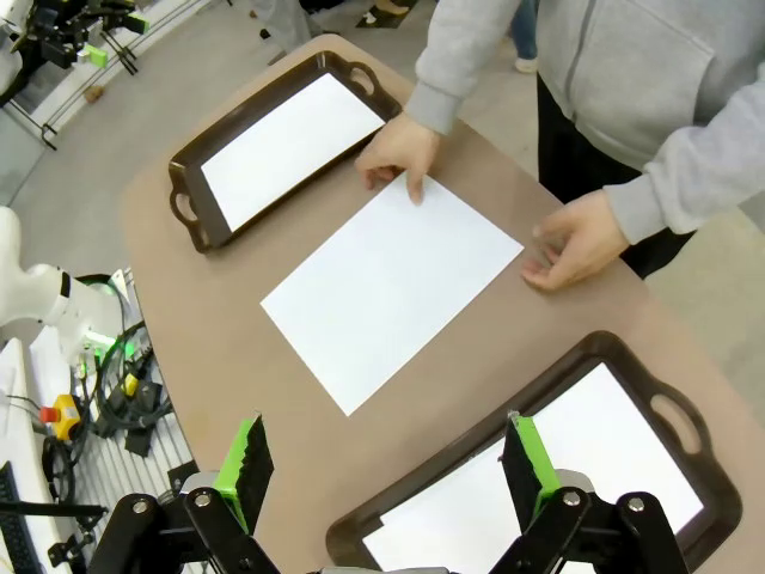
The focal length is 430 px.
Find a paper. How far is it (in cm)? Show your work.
Position in the image: (404, 266)
Endpoints: (303, 360), (468, 206)
Apparent span = sqrt((468 - 303)**2 + (360 - 206)**2) = 226 px
Physical span ~ 29.3 cm
Distance from the camera = focal length * physical span / apparent span = 430 * 29.3 / 226 = 55.7 cm
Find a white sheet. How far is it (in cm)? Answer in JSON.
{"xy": [458, 525], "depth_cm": 41.1}
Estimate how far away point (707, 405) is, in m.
0.38
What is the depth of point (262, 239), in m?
0.63
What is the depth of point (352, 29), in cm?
213.7
